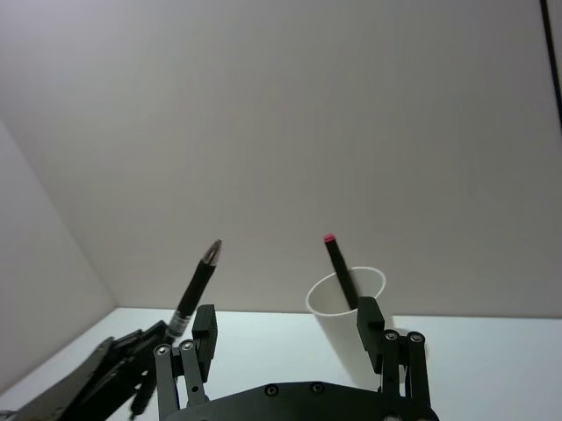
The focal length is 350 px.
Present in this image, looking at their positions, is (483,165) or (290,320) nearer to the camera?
(483,165)

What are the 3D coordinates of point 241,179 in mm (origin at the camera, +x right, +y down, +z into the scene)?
(-54, -46, 505)

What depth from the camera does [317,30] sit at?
1.163 ft

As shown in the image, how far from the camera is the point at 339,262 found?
398 mm

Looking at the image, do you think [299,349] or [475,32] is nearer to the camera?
[475,32]

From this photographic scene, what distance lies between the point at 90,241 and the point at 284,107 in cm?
66.2

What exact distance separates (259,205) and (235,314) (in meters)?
0.250

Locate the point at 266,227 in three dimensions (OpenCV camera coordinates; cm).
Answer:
(-1.9, 2.5, 52.7)

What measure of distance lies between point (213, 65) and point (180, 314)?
1.078ft

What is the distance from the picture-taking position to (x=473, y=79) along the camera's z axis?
0.308 meters

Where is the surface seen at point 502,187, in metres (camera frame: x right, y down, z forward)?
(0.221, -0.024, 0.338)

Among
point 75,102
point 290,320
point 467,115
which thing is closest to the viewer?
point 467,115

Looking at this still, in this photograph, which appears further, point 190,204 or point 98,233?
point 98,233

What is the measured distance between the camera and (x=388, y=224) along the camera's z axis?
42.1 cm

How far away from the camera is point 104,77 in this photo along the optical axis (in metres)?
0.544

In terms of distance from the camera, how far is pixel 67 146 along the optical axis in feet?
2.251

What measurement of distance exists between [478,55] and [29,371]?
37.73 inches

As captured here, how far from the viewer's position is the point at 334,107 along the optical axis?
0.385 m

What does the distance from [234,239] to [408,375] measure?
45.8 cm

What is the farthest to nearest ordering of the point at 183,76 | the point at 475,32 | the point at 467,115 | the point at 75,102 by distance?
the point at 75,102, the point at 183,76, the point at 467,115, the point at 475,32

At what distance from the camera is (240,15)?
38.8cm

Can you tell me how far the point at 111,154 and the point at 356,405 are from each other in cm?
63.7

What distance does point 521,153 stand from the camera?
0.317m
